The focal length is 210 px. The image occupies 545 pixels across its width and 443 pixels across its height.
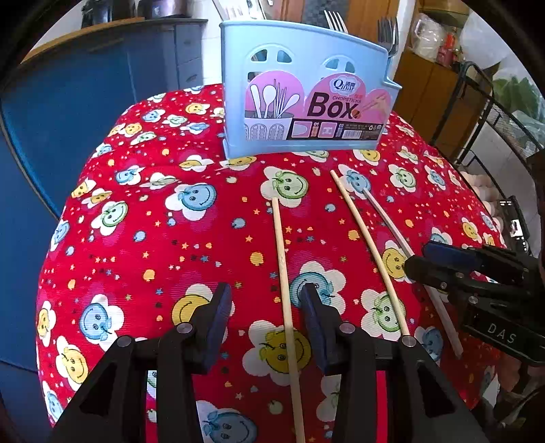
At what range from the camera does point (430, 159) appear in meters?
0.230

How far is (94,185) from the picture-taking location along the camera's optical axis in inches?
6.97

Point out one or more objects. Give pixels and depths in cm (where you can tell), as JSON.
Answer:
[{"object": "black wire rack", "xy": [483, 120]}, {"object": "tablecloth", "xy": [143, 218], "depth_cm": 13.9}, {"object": "blue cabinet", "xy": [85, 85]}, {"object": "light blue utensil box", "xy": [303, 92], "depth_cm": 14.7}]

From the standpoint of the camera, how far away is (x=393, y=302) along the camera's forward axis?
0.121 meters

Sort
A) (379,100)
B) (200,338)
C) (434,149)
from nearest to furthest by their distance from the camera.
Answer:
(200,338)
(379,100)
(434,149)

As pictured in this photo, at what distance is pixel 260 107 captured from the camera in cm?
15.4

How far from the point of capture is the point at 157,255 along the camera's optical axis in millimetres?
129

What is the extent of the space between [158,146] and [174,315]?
198 mm

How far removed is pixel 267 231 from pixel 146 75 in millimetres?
826

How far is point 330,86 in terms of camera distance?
14.3 cm

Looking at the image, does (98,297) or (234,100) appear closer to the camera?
(98,297)

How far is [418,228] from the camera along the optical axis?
0.164 m

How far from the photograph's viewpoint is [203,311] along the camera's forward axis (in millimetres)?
90

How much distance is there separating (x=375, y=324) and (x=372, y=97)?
0.204 metres

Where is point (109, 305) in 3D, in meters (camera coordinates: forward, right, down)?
(0.105, -0.106, 0.048)

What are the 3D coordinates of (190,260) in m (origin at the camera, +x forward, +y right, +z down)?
(0.131, -0.051, 0.018)

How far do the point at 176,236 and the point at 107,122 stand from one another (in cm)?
59.8

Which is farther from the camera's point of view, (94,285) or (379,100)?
(379,100)
